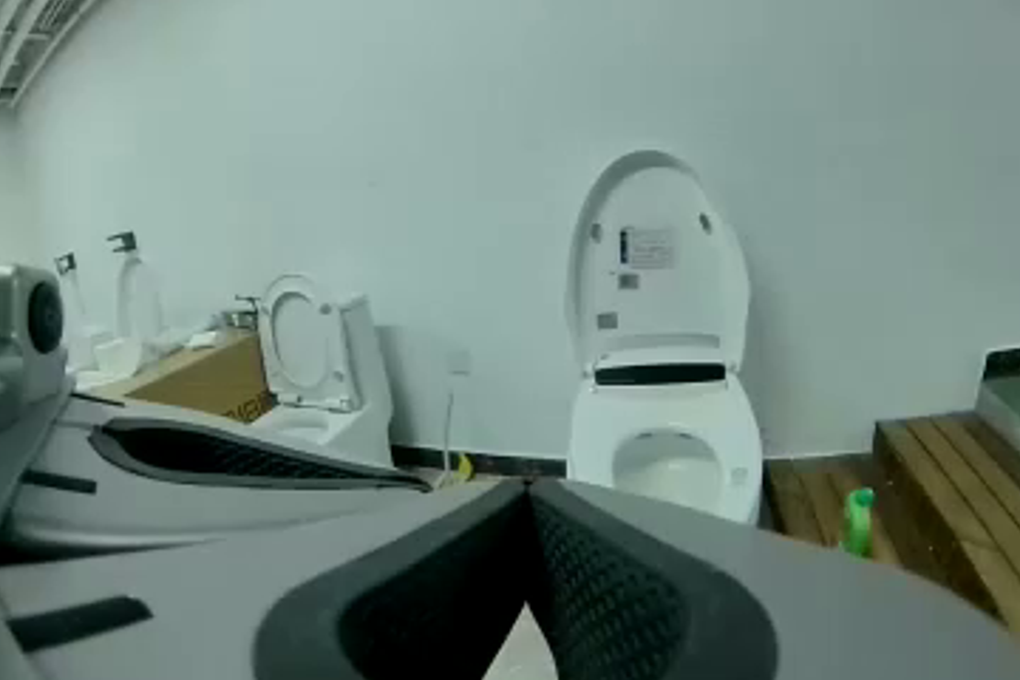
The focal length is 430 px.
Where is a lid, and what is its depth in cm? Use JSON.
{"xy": [661, 279], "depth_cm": 101.2}
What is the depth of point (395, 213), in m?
1.263
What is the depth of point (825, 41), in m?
0.850
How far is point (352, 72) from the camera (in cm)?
119.5
